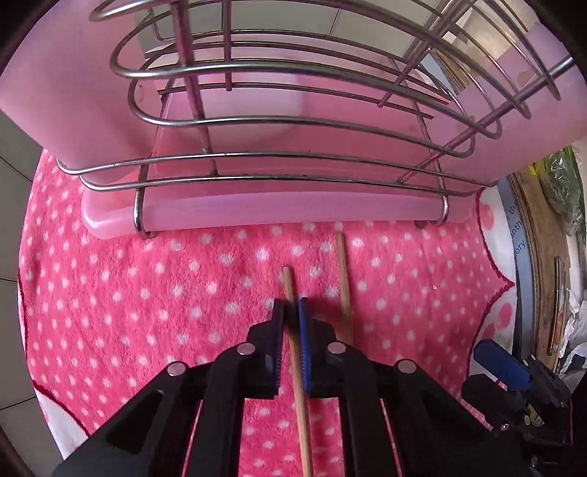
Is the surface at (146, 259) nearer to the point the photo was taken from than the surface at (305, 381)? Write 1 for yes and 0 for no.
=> 0
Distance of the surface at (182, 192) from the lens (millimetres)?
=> 99
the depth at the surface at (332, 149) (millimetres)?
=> 143
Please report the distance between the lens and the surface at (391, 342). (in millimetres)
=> 134
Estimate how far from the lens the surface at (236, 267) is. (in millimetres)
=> 128
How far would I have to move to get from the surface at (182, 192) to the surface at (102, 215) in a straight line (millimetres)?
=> 49
